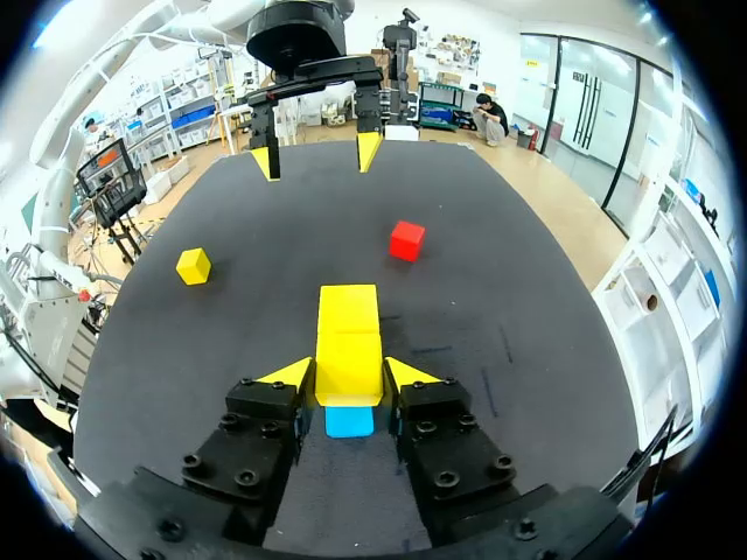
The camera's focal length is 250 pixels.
Which way along the image's horizontal axis does the small matte blue cube at column 346, row 420 need to go to meet the yellow cube at column 193, row 267? Select left or right.
A. right
B. left
Answer: B
Suppose the small matte blue cube at column 346, row 420 doesn't move. Would the yellow cube at column 193, row 267 have to travel farther from the camera or closer to the camera to reach it?
A. closer
B. farther
Answer: A
When the small matte blue cube at column 346, row 420 is moved to the red cube at column 409, row 236, is the motion up or down in the image?
A. down
B. up
Answer: B
